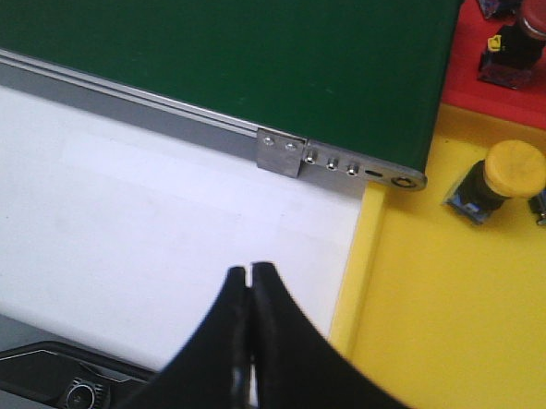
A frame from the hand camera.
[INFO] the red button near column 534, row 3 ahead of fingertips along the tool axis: 24.8 cm
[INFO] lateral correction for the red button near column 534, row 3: right
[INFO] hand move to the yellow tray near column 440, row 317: right: 13.2 cm; down: 13.5 cm; forward: 17.1 cm
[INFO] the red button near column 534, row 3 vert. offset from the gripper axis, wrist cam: up: 7.2 cm
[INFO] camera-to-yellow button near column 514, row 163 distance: 28.3 cm
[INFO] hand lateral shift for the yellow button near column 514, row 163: right: 16.0 cm
